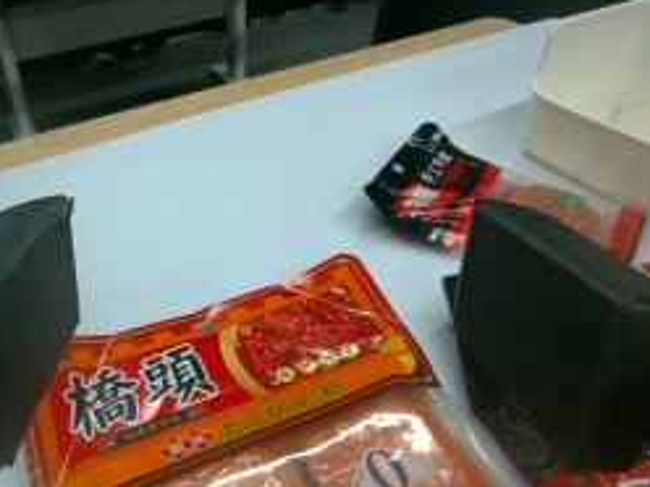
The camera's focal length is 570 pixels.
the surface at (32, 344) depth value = 3 in
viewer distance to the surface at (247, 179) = 16 in
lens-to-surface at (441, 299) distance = 13 in
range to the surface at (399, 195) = 15 in
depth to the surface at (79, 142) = 17 in
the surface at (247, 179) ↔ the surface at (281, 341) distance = 6 in
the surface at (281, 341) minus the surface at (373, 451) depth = 2 in
